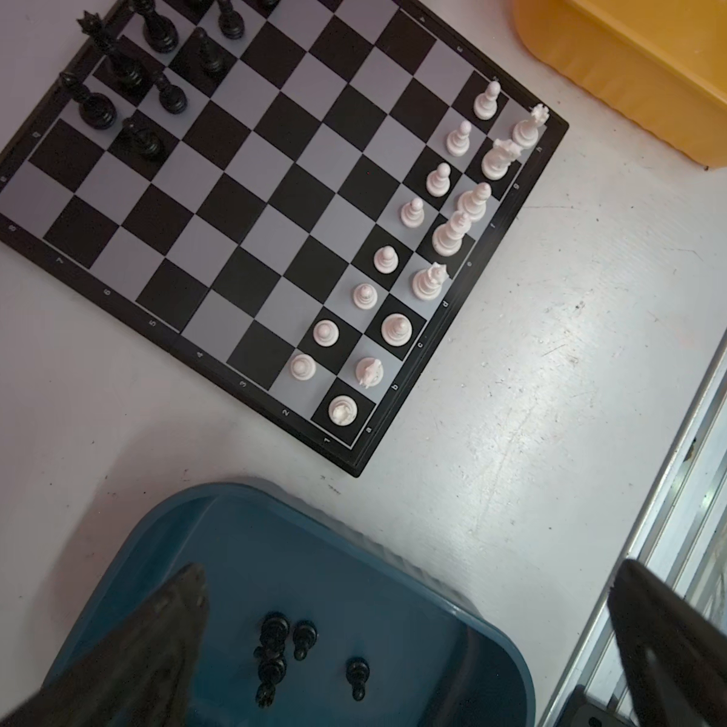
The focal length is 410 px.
Query: To close the sideways distance to the white pawn near (485, 102), should the arm shift left or right as seen by the wrist camera?
Result: right
Query: If you guide a person sharing the camera's view toward the board near (223, 240) by clock directions, with 12 straight ahead, is it closer to 9 o'clock or 3 o'clock?
Result: 9 o'clock
Query: If the black pawn near (97, 112) were nudged slightly to the left from the camera's view, would the black pawn near (97, 112) and the white pawn near (485, 102) end up further apart or closer together?
Result: further apart
Query: For a grab at the centre of this view, which way would the grab be too far relative to the board near (223, 240), right or left?
Result: right
